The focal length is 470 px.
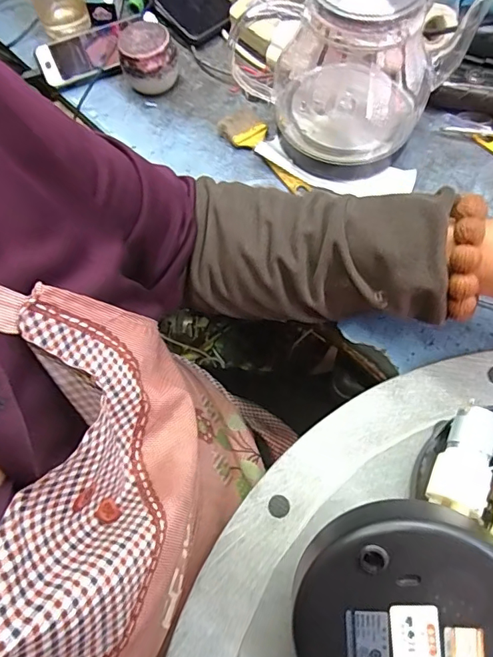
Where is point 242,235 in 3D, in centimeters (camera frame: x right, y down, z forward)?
(-0.3, -7.3, 36.7)

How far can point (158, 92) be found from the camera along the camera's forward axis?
0.55m

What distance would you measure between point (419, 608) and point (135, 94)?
1.866ft

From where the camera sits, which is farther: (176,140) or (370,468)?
(176,140)

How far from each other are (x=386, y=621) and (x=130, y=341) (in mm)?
225

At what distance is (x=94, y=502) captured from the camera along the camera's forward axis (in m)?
0.26

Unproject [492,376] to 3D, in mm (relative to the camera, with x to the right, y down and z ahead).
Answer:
(201, 40, 383)

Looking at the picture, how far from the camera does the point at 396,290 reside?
0.33 metres

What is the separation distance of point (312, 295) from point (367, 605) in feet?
0.69

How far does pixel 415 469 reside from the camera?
35.4 cm

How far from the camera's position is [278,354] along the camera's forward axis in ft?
4.32

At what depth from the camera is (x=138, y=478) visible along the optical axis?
29.9 cm

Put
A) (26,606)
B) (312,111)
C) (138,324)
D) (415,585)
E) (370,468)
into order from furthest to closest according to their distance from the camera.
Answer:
(312,111), (370,468), (138,324), (415,585), (26,606)

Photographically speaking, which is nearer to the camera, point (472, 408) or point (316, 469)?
point (472, 408)

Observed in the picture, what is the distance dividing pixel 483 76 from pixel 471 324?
0.979ft

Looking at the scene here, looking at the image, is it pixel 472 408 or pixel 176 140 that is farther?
pixel 176 140

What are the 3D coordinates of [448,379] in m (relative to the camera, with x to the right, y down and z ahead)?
(0.166, 0.042, 0.385)

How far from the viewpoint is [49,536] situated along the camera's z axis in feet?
0.75

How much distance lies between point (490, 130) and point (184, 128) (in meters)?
0.34

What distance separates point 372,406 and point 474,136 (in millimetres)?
341

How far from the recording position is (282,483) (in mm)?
358

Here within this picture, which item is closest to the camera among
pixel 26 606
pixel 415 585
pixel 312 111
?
pixel 26 606

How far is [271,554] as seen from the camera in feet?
1.12
